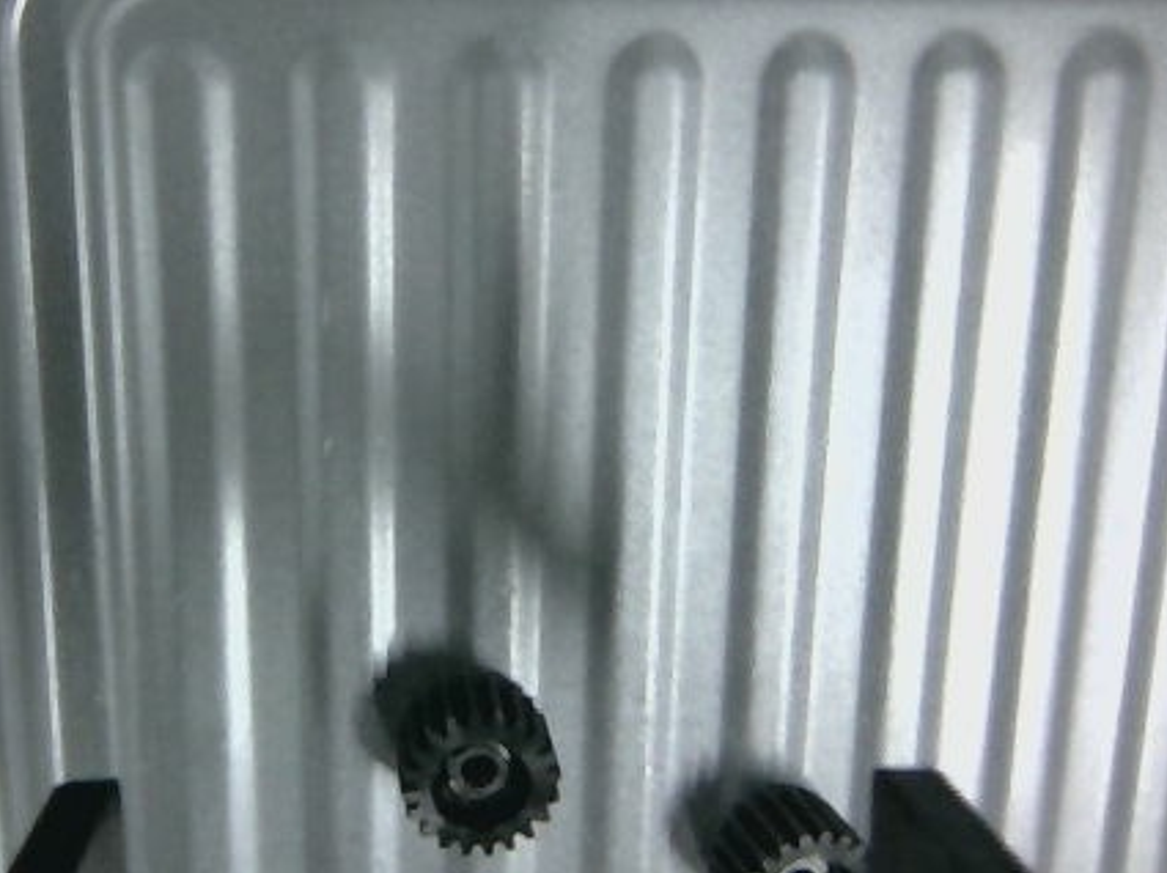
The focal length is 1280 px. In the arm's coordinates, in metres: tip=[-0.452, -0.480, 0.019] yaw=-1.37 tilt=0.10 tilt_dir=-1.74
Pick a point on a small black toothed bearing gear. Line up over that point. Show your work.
Small black toothed bearing gear: pixel (479, 767)
Spot straight below the gripper: (471, 753)
Gap right in the picture ≈ 0.001 m
Gap up in the picture ≈ -0.004 m
Picture right, in the arm's axes = (cos(yaw), sin(yaw)) = (cos(-1.37), sin(-1.37)) = (0.199, -0.980)
Picture up, in the arm's axes = (-sin(yaw), cos(yaw)) = (0.980, 0.199)
Move = gap right · picture right + gap up · picture up = 0.001 · (0.199, -0.980) + (-0.004) · (0.980, 0.199) = (-0.004, -0.002) m
Goal = tip + move = (-0.452, -0.480) + (-0.004, -0.002) = (-0.456, -0.482) m
Distance to move = √((-0.004)² + (-0.002)²) = 0.004 m
Lined up before moving (within 0.02 m)? 0.004 < 0.02, so yes
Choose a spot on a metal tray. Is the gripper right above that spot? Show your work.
Metal tray: pixel (654, 253)
Spot straight below the gripper: (471, 753)
Gap right in the picture ≈ 0.027 m
Gap up in the picture ≈ 0.067 m
Picture right, in the arm's axes = (cos(yaw), sin(yaw)) = (cos(-1.37), sin(-1.37)) = (0.199, -0.980)
Picture up, in the arm's axes = (-sin(yaw), cos(yaw)) = (0.980, 0.199)
Move = gap right · picture right + gap up · picture up = 0.027 · (0.199, -0.980) + 0.067 · (0.980, 0.199) = (0.071, -0.013) m
Goal = tip + move = (-0.452, -0.480) + (0.071, -0.013) = (-0.381, -0.493) m
Distance to move = √(0.071² + (-0.013)²) = 0.072 m
Lined up (within 0.02 m)? 0.072 ≥ 0.02, so no
